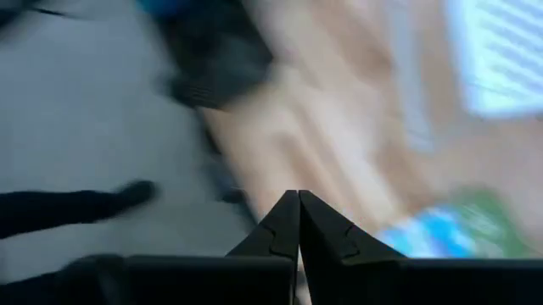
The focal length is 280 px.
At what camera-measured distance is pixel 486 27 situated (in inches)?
12.79

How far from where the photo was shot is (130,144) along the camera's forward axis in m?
1.281

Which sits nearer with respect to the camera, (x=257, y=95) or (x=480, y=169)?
(x=480, y=169)

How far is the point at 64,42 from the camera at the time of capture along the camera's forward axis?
148.4 cm

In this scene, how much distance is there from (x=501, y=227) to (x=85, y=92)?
1672 millimetres

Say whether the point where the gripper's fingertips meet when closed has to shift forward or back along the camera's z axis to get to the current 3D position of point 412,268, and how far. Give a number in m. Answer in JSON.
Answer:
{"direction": "back", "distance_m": 0.074}

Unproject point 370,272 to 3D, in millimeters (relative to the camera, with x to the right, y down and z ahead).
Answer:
(16, 19, 45)

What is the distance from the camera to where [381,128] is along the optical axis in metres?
0.326

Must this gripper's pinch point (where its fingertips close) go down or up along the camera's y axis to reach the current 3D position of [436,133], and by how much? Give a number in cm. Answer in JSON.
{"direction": "up", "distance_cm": 4.3}

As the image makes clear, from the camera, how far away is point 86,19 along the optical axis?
1482 mm

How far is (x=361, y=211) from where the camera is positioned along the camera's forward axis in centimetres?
30.9

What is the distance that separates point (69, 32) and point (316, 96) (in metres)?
1.724

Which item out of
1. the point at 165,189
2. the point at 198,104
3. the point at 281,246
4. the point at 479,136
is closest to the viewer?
the point at 281,246

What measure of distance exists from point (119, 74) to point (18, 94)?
0.612 meters

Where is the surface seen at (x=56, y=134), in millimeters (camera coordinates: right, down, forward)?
(-1080, -102, 1378)

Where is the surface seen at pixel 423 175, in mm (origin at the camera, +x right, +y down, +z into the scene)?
(167, 23, 305)

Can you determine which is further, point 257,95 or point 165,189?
point 165,189

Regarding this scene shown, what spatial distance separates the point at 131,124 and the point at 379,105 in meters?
1.257

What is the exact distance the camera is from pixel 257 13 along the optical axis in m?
0.392

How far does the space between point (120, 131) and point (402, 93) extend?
1.310 m

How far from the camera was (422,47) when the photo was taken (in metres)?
0.336

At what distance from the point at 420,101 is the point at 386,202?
0.126 metres

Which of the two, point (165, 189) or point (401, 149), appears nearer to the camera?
point (401, 149)

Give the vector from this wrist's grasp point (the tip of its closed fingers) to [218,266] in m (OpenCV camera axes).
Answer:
(-0.018, -0.004, -0.073)

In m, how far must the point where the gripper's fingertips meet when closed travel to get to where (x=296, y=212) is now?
0.025

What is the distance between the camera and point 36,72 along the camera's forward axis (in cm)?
148.5

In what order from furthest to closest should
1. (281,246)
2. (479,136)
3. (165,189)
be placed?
1. (165,189)
2. (479,136)
3. (281,246)
